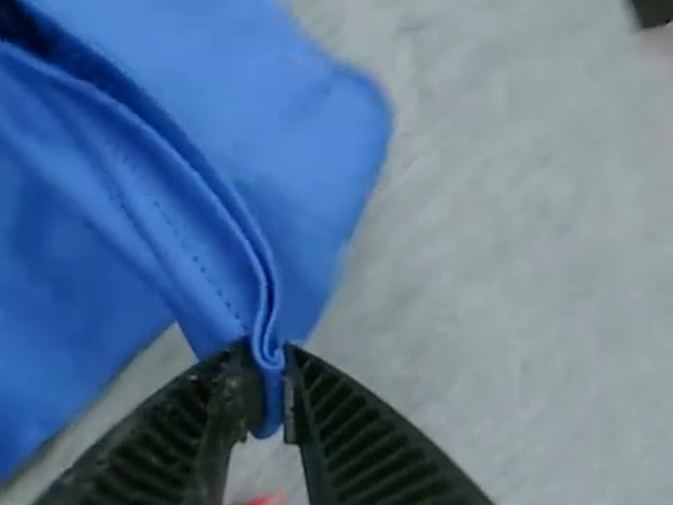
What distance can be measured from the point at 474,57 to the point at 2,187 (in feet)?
0.779

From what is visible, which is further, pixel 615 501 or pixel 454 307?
pixel 615 501

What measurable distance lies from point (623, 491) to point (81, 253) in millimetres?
374

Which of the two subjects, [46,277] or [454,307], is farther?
[454,307]

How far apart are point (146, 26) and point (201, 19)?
0.076 feet

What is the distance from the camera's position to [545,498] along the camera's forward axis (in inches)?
15.23

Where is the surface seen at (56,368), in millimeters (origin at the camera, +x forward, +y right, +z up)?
(228, -100, -42)

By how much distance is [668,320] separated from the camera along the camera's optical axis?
1.445ft

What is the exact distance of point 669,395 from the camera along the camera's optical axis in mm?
445

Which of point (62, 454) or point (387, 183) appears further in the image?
point (387, 183)

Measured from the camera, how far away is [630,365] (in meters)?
0.422

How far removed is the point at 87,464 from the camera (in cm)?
9.3

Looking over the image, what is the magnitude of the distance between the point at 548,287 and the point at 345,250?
14.1 cm

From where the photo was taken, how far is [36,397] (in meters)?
0.227

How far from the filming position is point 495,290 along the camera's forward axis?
35.8 cm

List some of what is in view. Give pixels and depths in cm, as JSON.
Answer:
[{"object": "blue shirt", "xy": [54, 214], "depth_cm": 22.1}]

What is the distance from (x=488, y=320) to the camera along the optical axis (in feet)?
1.170

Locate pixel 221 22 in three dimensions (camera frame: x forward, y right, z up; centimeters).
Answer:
(25.8, -4.5, 9.1)
